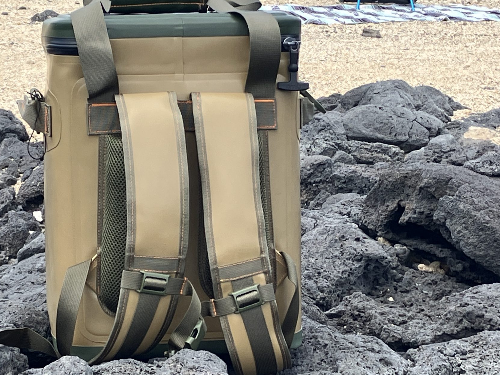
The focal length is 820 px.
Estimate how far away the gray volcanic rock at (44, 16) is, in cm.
950.8
